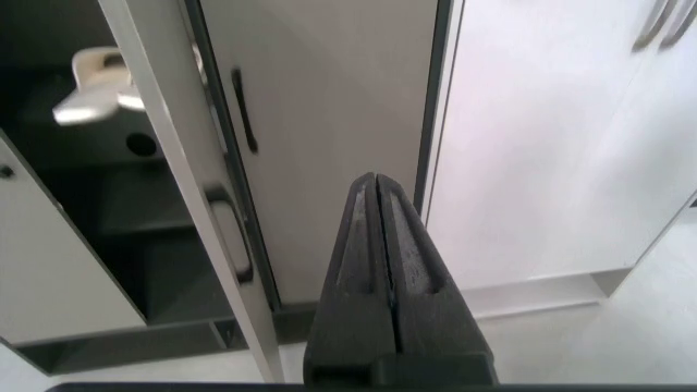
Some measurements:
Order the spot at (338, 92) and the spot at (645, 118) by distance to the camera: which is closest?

The spot at (338, 92)

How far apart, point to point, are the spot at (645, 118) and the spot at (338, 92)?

0.397 meters

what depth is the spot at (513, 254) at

0.607 meters

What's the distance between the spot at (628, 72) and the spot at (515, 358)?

0.544 meters

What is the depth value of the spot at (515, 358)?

0.698 meters

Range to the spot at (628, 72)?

0.403 meters

